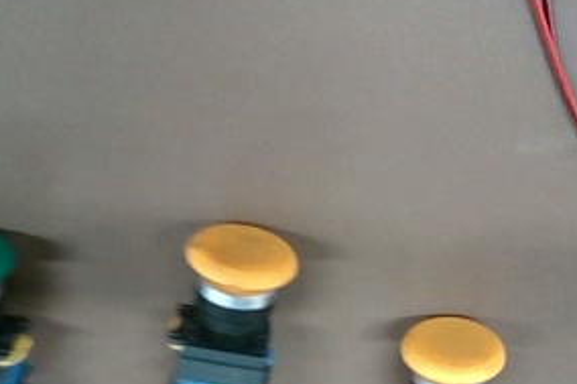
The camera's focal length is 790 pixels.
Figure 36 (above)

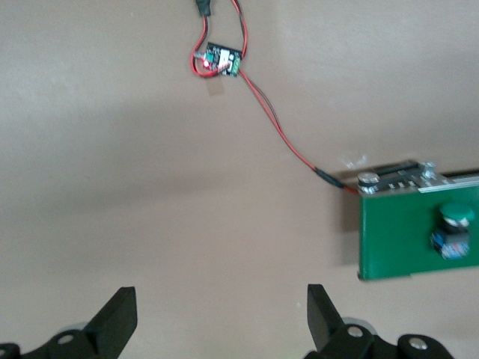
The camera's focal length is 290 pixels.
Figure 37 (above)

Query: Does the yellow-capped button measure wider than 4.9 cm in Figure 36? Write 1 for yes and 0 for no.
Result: 0
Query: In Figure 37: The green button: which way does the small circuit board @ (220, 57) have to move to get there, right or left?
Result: right
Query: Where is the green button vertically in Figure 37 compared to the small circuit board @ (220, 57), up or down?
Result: down
